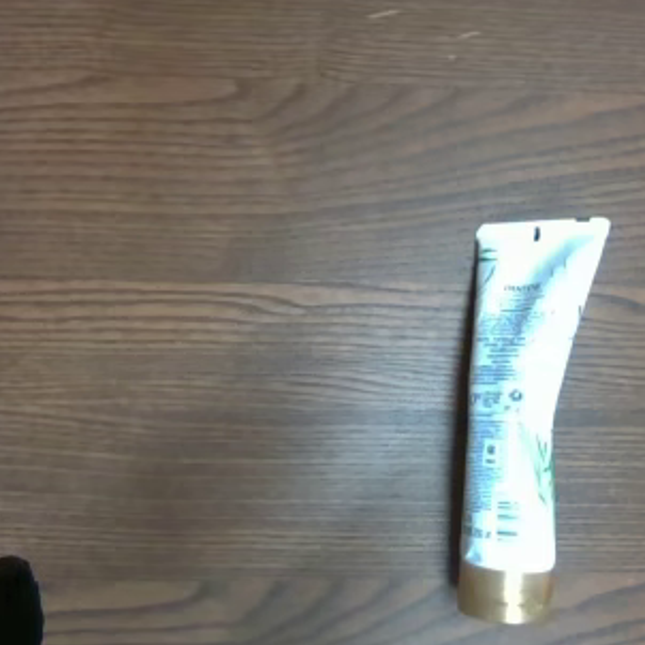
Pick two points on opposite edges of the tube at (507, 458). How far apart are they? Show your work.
Physical span ≈ 20.9 cm
Edges: (482, 617), (545, 220)
Span in pixels = sqrt((545 - 482)^2 + (617 - 220)^2) = 402 px
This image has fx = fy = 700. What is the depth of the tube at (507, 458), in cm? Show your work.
Depth = focal length * physical span / span in pixels = 700 * 20.9 / 402 = 36.4 cm
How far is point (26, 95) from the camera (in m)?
0.392
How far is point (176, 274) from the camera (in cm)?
38.7
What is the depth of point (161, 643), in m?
0.365
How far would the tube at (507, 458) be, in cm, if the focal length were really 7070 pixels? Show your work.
Depth = focal length * physical span / span in pixels = 7070 * 20.9 / 402 = 367.6 cm
